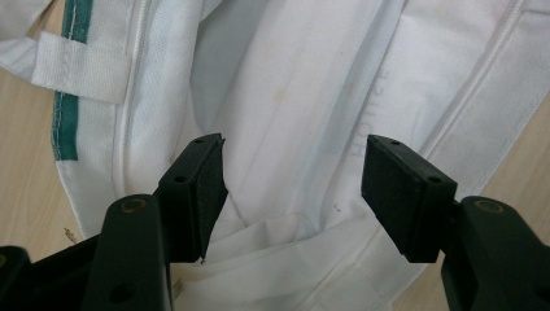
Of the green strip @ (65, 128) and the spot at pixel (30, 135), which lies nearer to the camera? the green strip @ (65, 128)
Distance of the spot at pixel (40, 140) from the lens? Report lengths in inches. 9 inches
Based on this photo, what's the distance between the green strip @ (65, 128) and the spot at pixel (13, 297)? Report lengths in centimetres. 10 centimetres
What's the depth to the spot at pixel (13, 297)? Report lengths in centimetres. 5 centimetres
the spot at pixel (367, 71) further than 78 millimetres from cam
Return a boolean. true
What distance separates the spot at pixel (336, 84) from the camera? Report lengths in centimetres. 18 centimetres
